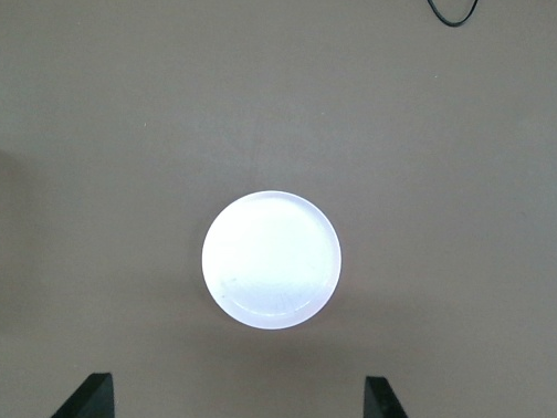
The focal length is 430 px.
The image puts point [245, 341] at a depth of 58.2 cm.
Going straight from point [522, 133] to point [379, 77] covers 20.7 cm.
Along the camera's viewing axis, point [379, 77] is 58.2 cm out.
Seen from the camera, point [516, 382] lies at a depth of 58.6 cm.
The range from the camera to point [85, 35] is 57.8 cm.
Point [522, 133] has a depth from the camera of 58.5 cm.
